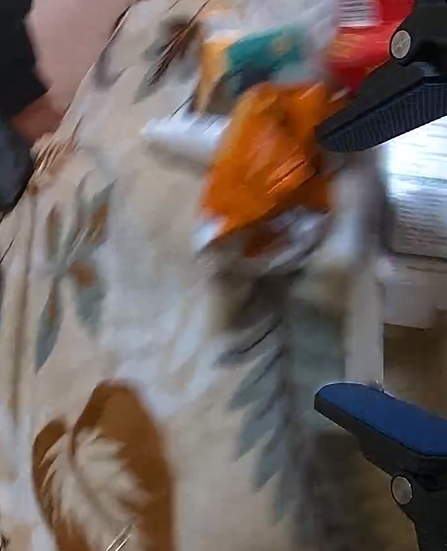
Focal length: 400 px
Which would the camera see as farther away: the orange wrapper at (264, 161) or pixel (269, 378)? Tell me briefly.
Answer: The more distant is pixel (269, 378).
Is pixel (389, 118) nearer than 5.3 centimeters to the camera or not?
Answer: no
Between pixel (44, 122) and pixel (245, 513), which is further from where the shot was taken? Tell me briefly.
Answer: pixel (44, 122)
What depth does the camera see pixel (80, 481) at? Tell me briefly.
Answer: Maybe 19.0 centimeters.
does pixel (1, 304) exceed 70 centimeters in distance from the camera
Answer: no
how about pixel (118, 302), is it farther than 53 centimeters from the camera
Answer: no
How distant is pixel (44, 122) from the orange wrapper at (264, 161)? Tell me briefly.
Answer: About 51.6 centimeters.
